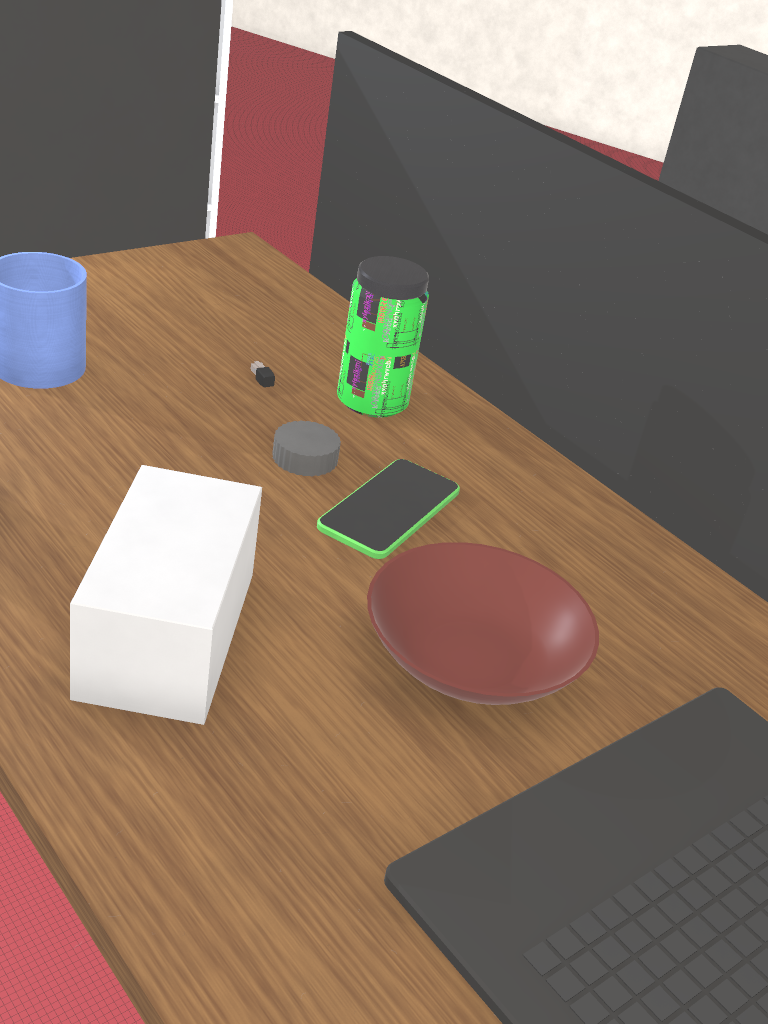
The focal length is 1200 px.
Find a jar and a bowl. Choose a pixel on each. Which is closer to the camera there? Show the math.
Jar: at (383, 336), depth ≈ 111.6 cm
Bowl: at (482, 622), depth ≈ 93.2 cm
Depths: 93.2 < 111.6
Answer: bowl
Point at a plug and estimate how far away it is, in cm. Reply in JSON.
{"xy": [263, 374], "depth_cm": 118.1}
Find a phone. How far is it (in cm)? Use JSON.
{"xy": [388, 508], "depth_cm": 103.3}
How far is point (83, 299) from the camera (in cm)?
111.0
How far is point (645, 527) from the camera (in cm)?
108.5
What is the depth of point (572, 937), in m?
0.695
